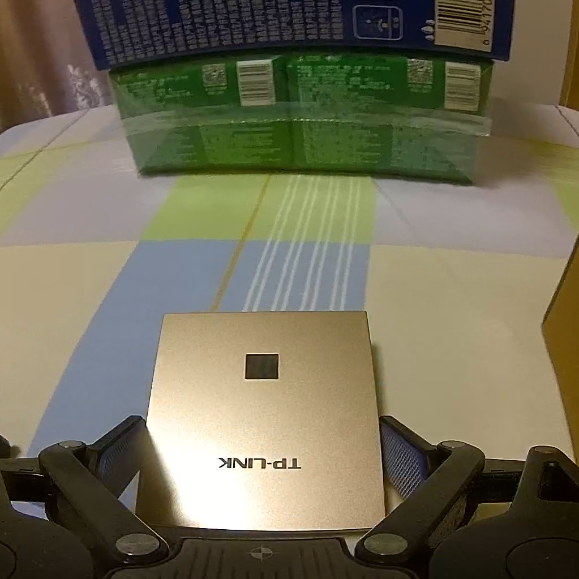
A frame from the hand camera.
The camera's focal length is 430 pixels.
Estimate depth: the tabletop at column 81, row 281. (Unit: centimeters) about 25.0cm
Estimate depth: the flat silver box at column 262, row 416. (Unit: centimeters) about 13.5cm
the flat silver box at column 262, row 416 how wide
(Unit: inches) about 3.0in
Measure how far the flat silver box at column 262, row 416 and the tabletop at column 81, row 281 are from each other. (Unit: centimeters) about 17.2cm
